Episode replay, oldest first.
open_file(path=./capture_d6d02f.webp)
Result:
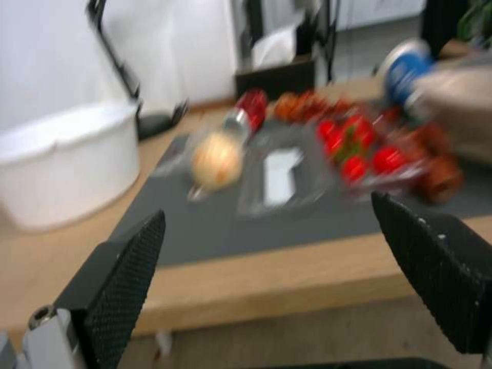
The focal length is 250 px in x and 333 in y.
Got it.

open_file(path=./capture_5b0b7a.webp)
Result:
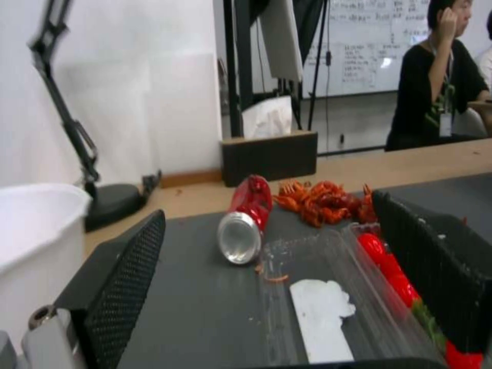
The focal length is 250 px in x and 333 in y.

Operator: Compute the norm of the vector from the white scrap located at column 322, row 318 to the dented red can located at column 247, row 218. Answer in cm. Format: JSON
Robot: {"result_cm": 12.3}
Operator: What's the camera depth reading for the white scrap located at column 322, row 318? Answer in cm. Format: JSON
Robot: {"result_cm": 23.1}
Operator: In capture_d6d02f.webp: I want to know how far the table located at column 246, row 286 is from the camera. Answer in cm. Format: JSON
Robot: {"result_cm": 21.5}
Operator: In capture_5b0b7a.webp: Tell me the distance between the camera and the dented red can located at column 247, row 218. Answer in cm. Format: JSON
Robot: {"result_cm": 31.0}
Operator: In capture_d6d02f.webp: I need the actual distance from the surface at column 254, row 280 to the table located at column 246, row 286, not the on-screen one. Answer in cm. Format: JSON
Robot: {"result_cm": 0.9}
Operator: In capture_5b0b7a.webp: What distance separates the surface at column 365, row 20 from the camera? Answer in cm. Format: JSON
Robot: {"result_cm": 234.8}
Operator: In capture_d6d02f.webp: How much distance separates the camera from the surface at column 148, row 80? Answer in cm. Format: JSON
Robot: {"result_cm": 77.6}
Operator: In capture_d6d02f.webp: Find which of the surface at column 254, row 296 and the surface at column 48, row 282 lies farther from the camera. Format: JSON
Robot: {"result": "surface at column 48, row 282"}
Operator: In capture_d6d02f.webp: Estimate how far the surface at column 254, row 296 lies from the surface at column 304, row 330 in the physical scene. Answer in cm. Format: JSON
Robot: {"result_cm": 95.7}
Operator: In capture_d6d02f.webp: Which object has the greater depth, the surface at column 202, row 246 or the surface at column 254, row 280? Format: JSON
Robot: {"result": "surface at column 202, row 246"}
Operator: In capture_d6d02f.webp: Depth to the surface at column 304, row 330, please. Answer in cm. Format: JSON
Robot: {"result_cm": 105.2}
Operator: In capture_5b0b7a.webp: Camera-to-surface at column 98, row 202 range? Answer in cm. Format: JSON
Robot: {"result_cm": 50.3}
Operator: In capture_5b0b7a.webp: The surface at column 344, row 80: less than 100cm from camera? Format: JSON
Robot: {"result": false}
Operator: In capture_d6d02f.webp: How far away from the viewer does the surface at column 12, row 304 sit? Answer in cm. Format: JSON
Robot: {"result_cm": 24.8}
